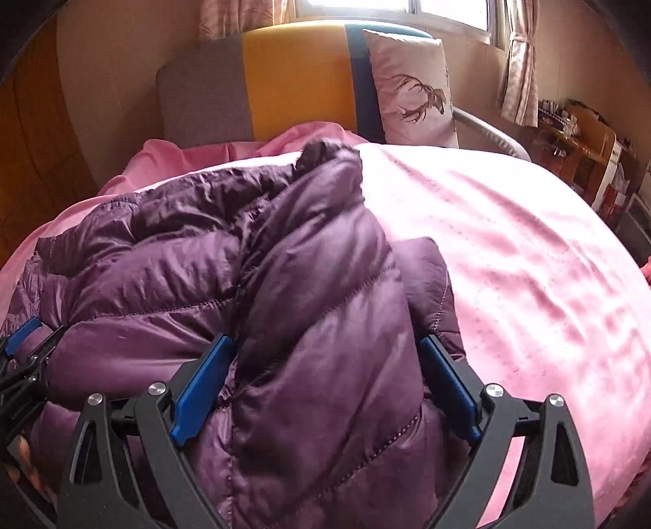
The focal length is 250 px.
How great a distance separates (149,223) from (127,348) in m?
0.093

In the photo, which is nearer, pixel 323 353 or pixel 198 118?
pixel 323 353

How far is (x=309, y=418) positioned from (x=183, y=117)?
3.420 feet

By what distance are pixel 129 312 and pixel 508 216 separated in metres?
0.330

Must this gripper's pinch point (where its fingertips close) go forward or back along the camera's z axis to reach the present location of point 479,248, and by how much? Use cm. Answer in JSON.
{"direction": "forward", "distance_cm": 6.0}

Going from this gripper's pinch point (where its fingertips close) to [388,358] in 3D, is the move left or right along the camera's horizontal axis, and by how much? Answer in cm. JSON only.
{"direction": "right", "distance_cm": 2.2}

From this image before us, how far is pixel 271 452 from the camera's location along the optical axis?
6.8 cm

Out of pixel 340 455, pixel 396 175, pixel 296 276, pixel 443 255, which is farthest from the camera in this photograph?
pixel 396 175

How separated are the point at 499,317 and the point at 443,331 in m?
0.072

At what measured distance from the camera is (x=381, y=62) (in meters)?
0.616

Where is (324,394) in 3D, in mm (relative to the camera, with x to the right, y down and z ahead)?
(0, 39, 76)

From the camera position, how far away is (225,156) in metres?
0.765

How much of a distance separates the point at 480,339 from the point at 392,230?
0.119 m

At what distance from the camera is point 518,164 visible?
31.1 cm

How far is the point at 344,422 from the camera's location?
7.3 cm

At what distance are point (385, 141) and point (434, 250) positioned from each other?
2.707ft

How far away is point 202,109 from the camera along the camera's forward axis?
0.708 meters

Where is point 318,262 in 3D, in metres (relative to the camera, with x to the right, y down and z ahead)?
(-0.002, -0.004, 0.096)

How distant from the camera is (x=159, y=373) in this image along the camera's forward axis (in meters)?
0.090

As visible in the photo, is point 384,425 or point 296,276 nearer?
point 384,425

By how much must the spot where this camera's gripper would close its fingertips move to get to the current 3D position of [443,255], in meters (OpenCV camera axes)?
(0.096, -0.051, 0.060)

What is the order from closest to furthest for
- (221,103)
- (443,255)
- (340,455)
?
(340,455), (443,255), (221,103)

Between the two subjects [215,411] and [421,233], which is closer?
[215,411]

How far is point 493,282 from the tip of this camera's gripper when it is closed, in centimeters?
13.6

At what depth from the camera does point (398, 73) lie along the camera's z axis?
617mm

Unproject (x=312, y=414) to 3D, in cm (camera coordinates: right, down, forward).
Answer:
(-0.4, 4.6, 7.3)

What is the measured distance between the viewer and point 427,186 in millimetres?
255
